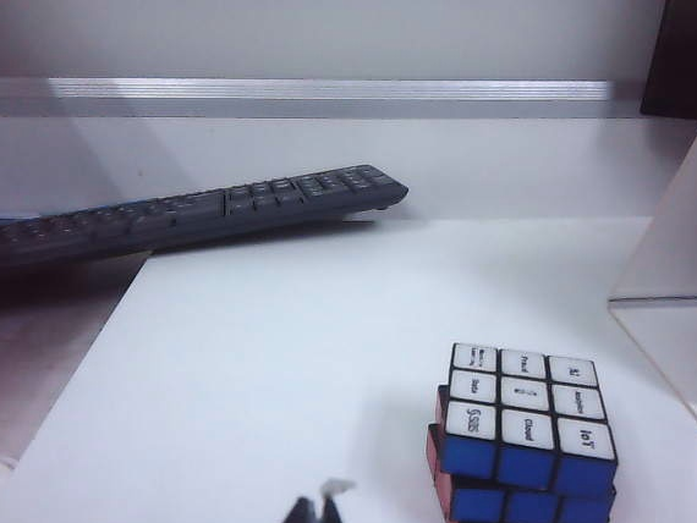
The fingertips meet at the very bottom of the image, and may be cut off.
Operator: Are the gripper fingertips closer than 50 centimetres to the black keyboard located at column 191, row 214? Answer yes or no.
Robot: yes
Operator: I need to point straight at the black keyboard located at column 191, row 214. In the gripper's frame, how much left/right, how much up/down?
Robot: 13.9 centimetres to the left, 8.0 centimetres down
